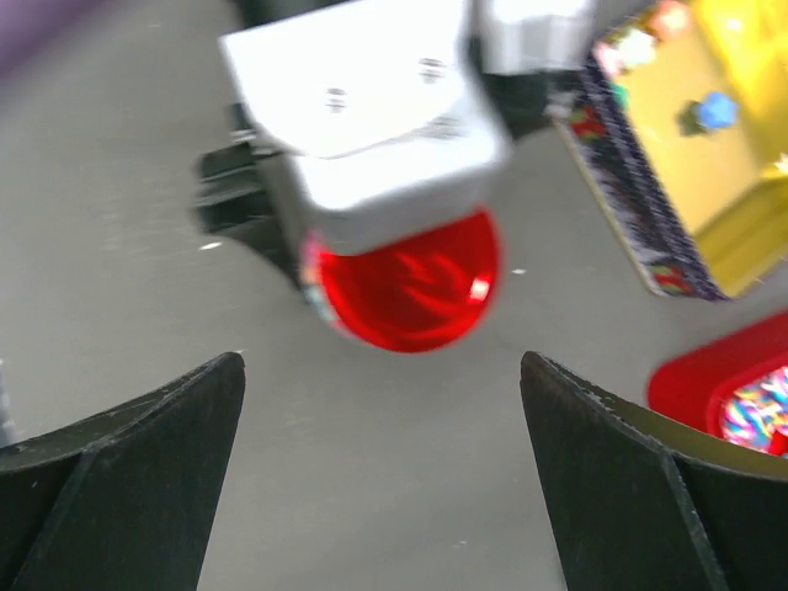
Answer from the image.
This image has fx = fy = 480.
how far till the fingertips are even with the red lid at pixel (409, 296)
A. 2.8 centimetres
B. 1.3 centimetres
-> A. 2.8 centimetres
